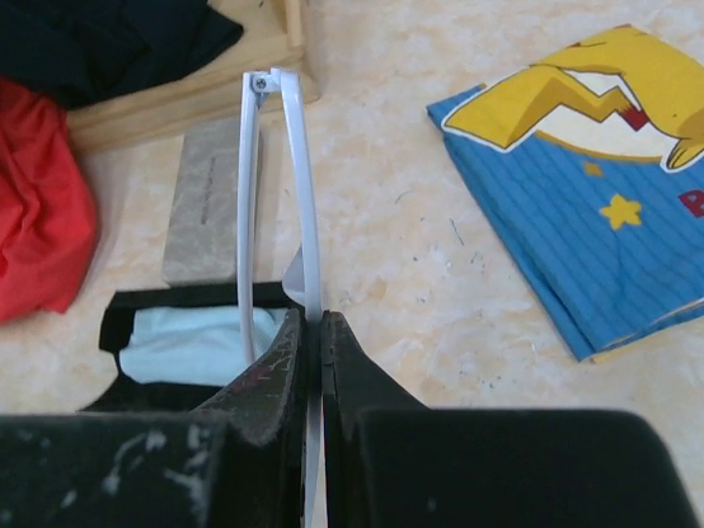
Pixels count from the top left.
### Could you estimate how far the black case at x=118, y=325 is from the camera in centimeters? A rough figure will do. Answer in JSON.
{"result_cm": 40}

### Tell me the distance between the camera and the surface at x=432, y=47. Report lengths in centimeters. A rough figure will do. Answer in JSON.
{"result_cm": 47}

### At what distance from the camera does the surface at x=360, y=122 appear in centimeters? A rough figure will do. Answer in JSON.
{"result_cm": 46}

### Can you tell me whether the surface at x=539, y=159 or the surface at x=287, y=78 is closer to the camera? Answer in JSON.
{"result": "surface at x=287, y=78"}

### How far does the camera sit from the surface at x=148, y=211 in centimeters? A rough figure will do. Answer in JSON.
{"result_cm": 47}

